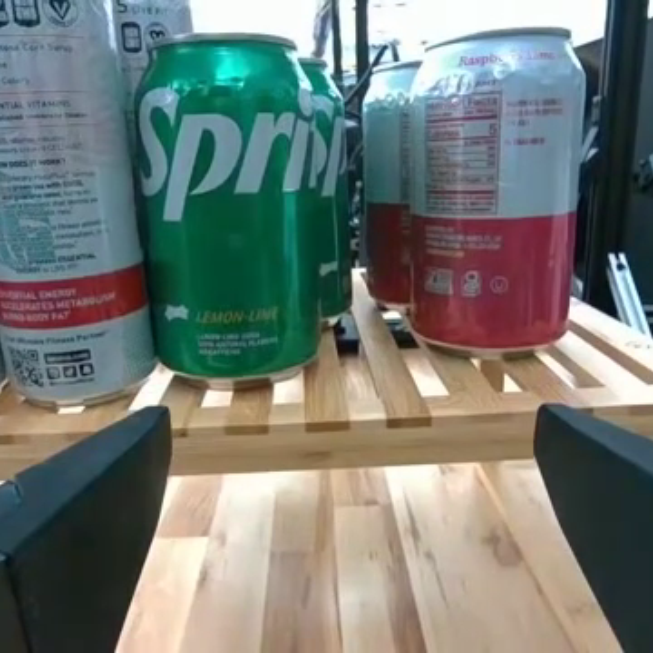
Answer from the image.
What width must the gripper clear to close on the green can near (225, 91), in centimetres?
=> Close to 5.9 cm.
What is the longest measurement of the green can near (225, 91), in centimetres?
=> close to 12.0 cm
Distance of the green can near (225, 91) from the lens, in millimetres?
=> Its depth is about 188 mm.
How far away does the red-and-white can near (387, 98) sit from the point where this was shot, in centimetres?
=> It's about 28.7 cm away.
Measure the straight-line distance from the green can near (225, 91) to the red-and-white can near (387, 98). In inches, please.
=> My estimate is 4.9 in.
